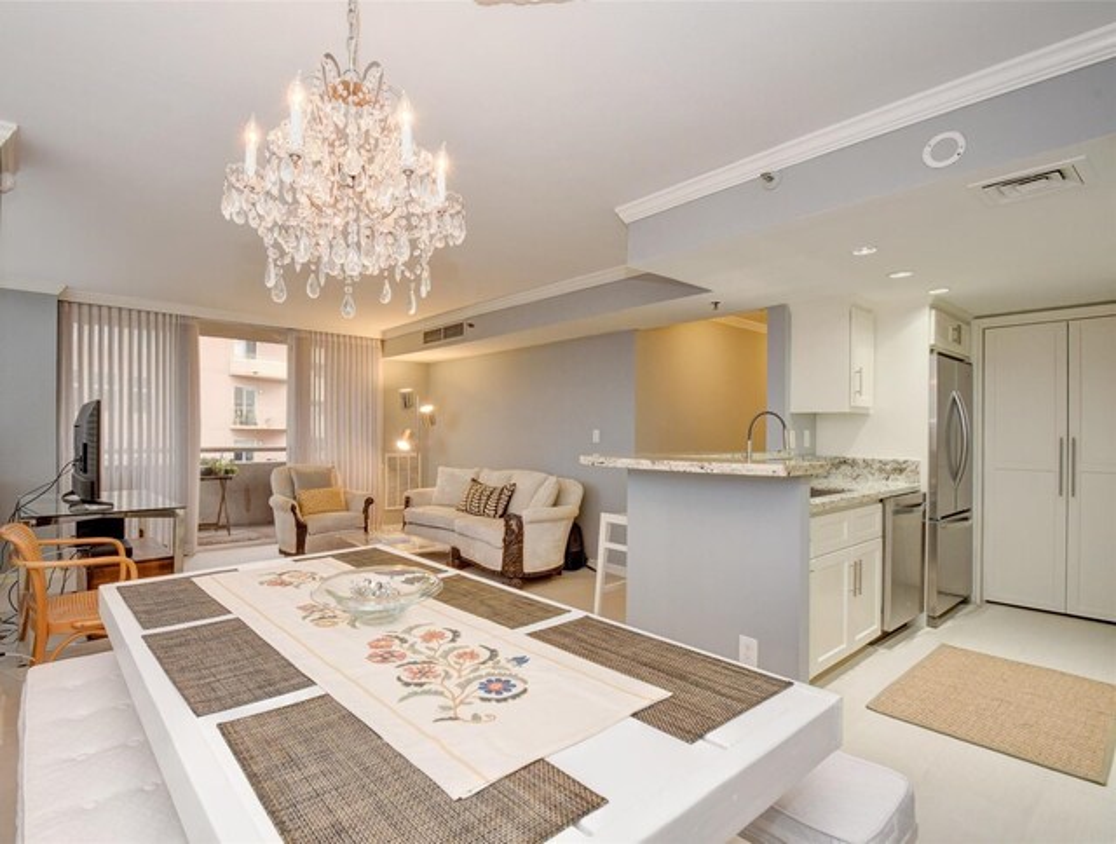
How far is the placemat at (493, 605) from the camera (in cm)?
173.5
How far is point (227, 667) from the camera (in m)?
1.278
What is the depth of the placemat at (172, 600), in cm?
175.5
